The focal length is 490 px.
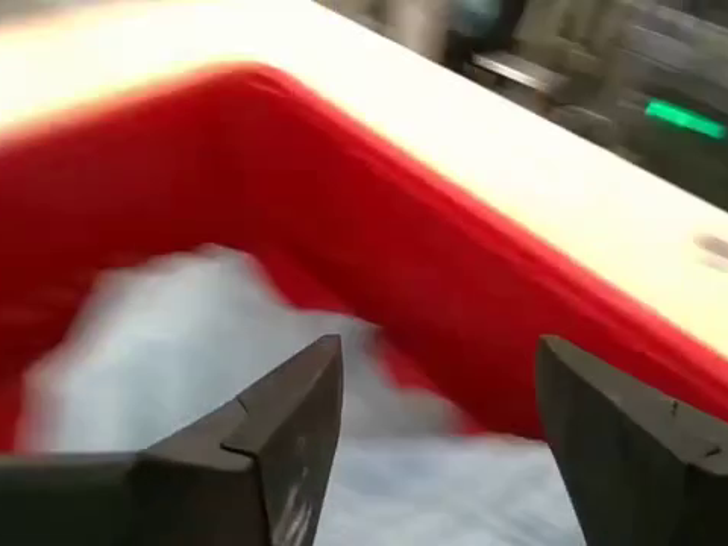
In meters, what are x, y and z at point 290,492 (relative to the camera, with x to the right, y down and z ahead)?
(-0.011, 0.033, 0.074)

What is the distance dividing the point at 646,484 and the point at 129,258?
450mm

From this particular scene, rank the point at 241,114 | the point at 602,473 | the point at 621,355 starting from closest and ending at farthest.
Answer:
the point at 602,473
the point at 621,355
the point at 241,114

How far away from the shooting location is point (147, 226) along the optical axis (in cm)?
43.6

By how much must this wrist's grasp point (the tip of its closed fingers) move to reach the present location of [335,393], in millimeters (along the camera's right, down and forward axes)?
(-22, 4, -14)

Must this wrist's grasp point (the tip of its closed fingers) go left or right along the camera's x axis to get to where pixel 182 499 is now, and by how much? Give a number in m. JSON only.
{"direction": "left", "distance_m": 0.032}

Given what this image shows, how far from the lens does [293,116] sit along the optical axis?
0.40 metres

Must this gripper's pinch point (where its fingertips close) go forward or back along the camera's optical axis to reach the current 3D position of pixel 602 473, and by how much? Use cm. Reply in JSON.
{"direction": "back", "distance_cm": 3.3}

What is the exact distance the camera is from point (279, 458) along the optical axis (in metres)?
0.07

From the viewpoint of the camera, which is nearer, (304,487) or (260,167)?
(304,487)

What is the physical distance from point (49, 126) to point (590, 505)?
1.307 feet

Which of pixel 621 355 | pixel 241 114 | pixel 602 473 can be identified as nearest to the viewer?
pixel 602 473

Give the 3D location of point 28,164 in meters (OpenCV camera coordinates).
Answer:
(-0.231, -0.075, 0.350)

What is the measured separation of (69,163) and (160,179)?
6.8 cm

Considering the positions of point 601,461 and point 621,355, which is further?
point 621,355

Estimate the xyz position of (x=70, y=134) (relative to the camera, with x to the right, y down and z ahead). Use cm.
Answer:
(-20.7, -9.8, 35.7)

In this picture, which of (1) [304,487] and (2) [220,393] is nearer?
(1) [304,487]

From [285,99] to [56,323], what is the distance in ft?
0.88

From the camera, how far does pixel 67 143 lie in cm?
35.9

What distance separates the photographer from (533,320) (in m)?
0.32

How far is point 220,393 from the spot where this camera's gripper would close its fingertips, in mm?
281

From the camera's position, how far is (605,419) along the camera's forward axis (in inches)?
2.92

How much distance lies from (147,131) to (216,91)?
0.06 metres

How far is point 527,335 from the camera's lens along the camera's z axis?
331 mm

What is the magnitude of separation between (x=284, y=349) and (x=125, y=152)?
0.644 ft

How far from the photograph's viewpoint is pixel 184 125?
16.11 inches

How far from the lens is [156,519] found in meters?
0.04
